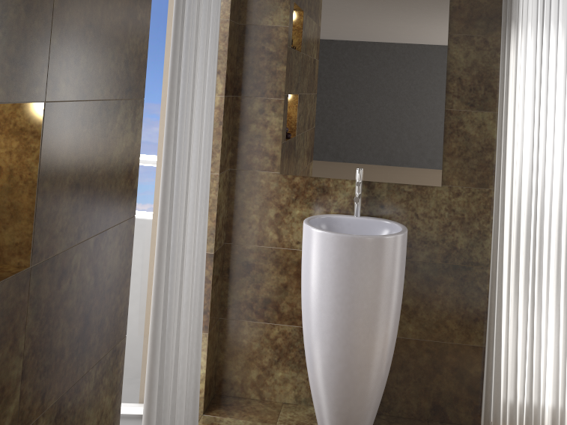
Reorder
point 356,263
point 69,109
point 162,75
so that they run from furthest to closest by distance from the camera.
1. point 162,75
2. point 356,263
3. point 69,109

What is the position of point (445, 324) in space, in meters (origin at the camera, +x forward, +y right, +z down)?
(3.20, 0.75, 0.50)

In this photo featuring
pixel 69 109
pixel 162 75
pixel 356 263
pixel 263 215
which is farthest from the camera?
pixel 263 215

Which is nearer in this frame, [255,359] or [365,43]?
[365,43]

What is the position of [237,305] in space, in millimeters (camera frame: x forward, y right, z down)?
(3343, -217, 428)

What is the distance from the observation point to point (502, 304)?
10.1ft

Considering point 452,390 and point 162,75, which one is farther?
point 452,390

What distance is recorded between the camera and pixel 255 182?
3224 millimetres

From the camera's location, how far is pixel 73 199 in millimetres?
1639

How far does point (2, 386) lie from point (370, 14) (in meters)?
2.20

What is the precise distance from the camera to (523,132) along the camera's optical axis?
9.75 feet

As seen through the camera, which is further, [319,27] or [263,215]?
[263,215]

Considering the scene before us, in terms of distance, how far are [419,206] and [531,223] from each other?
1.65 ft

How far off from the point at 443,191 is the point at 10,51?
2.25 meters

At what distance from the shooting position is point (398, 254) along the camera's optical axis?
2831 mm

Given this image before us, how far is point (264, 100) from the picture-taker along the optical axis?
314cm

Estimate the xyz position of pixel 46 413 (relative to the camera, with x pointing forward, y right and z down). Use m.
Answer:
(1.68, -0.55, 0.44)

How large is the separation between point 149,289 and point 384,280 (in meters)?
1.07

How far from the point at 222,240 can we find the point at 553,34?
1.84 m

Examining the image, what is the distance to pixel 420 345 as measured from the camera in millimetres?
3235

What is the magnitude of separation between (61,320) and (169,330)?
72 cm

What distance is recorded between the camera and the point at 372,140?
309 centimetres

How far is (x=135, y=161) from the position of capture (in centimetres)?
200
